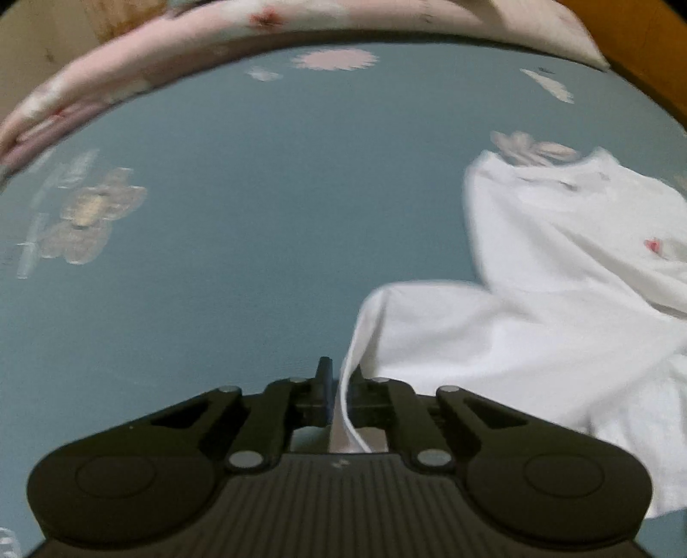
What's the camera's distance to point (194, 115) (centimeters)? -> around 39.9 cm
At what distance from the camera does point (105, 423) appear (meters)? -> around 0.170 m
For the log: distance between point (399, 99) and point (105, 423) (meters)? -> around 0.464 m
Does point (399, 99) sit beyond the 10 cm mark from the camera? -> yes
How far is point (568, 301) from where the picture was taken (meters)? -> around 0.177 m
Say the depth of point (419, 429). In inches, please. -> around 2.9 in
